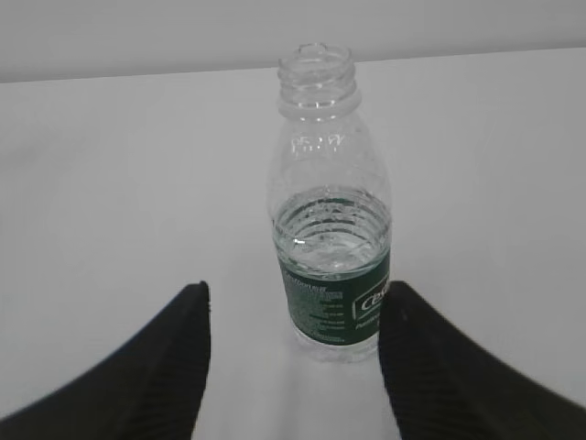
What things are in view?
A clear plastic bottle with a green label, a plain white surface, and two dark gripper fingers are in view.
How far does the camera sit from the point at 203,266? Say it as you would aloud.
Thirty-three centimetres.
What's the camera depth reading for the point at 226,63? Say it as you would aloud.
Fifty-eight centimetres.
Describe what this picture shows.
An open, partly filled clear bottle with a green label stands upright on a white surface, with a gripper's two dark fingers in the foreground.
Please report the distance between the lens and the bottle near 331,248. Say it as you would aloud.
Twenty centimetres.
Less than 20 centimetres from the camera: is that where the point at 244,149 is? (yes/no)
No.
